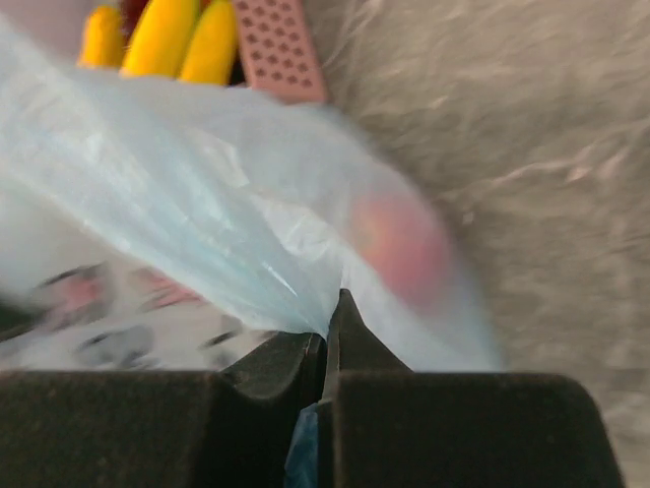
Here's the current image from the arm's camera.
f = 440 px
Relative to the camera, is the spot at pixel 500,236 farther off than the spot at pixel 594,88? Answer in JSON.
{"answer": true}
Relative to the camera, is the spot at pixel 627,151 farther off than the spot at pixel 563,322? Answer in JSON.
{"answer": false}
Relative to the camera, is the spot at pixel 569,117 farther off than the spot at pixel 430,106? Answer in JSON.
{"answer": false}
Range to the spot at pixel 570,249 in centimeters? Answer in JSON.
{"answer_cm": 24.9}
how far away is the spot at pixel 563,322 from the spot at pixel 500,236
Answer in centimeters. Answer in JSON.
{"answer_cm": 6.5}
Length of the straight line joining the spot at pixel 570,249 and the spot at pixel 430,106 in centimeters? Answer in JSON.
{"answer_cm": 13.7}
